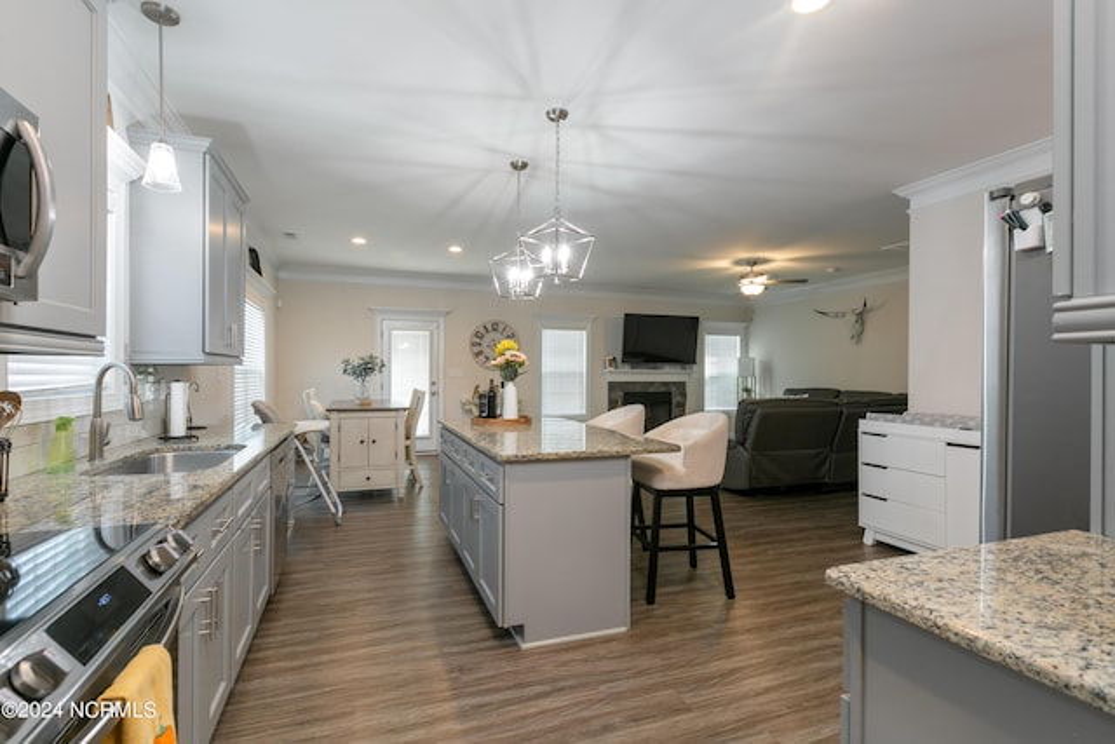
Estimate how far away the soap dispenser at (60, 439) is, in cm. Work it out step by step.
Endpoints: (62, 416), (62, 470)
Physical span: about 19.9 cm
Apparent span = 470 - 416 = 54 px
Focal length: about 520 px
Depth = focal length * physical span / apparent span = 520 * 19.9 / 54 = 191.6 cm
